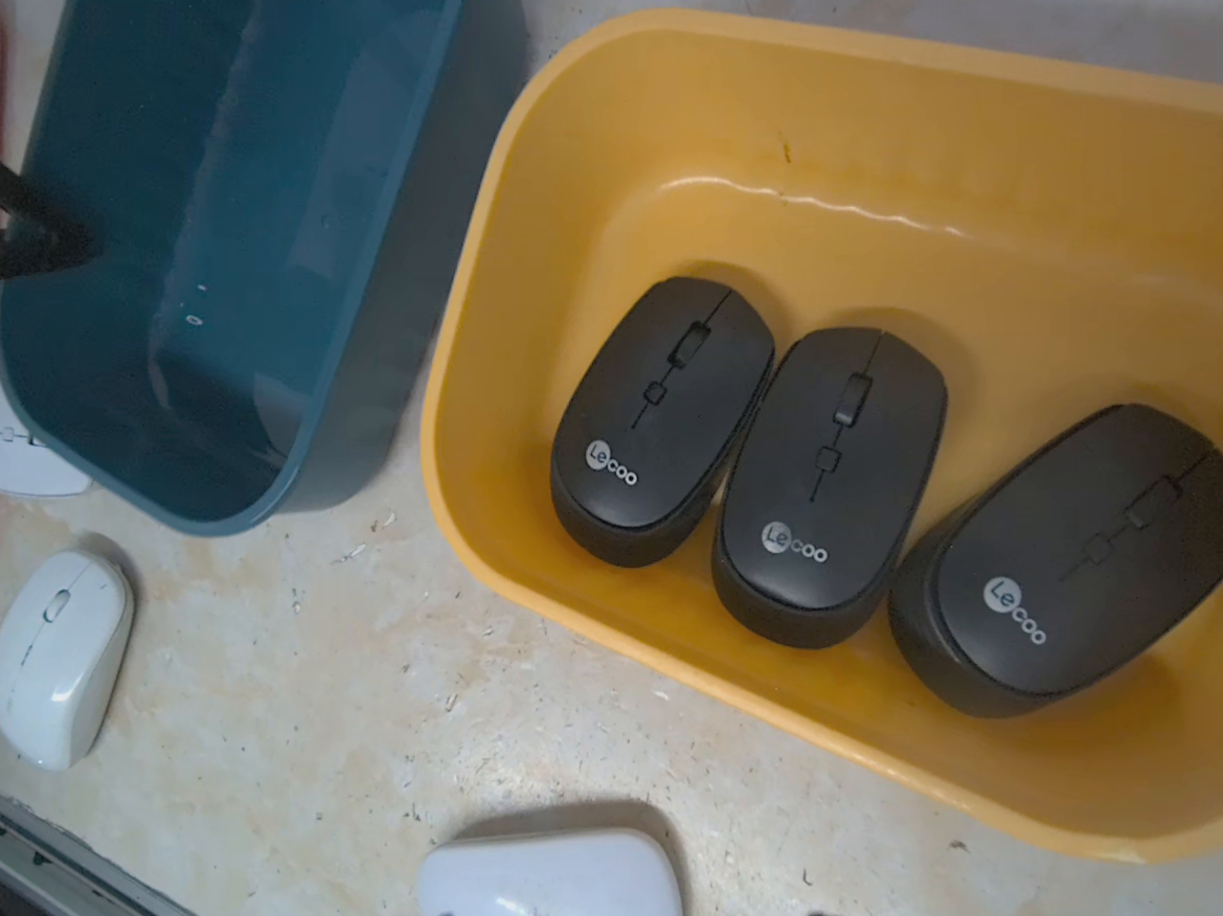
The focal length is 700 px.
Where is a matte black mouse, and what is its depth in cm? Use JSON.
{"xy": [825, 486], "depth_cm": 21.5}
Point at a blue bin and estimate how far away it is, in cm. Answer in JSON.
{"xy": [288, 68], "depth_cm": 31.2}
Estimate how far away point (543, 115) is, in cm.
21.1
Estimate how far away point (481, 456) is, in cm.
23.8
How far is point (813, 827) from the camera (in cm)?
24.7
